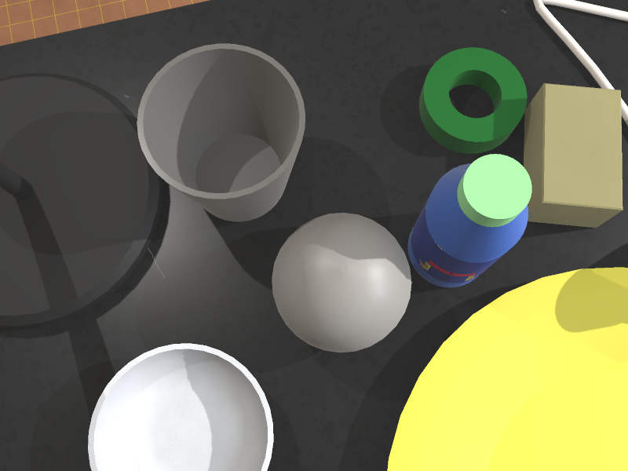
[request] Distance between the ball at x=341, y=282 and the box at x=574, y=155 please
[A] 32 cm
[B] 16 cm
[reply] B
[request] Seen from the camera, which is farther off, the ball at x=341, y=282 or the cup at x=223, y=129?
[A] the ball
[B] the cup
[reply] B
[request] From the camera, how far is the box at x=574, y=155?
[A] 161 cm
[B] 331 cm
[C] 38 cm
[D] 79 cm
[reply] C
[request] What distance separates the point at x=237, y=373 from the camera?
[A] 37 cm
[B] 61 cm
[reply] A
